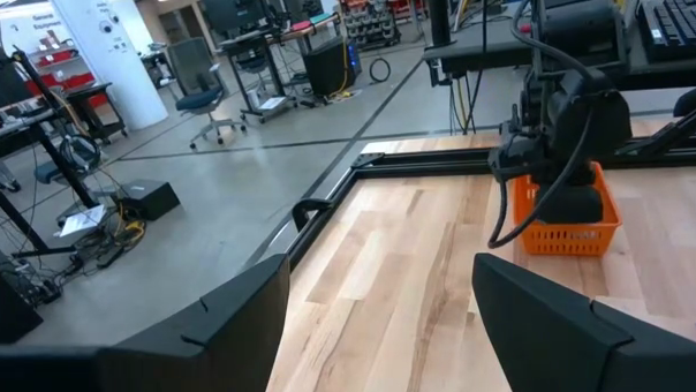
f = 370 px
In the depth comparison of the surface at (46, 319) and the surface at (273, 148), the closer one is the surface at (46, 319).
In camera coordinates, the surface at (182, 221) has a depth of 9.9 feet.
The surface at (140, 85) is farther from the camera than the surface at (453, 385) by 16.2 feet.
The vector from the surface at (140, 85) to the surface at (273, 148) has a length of 9.0 feet.
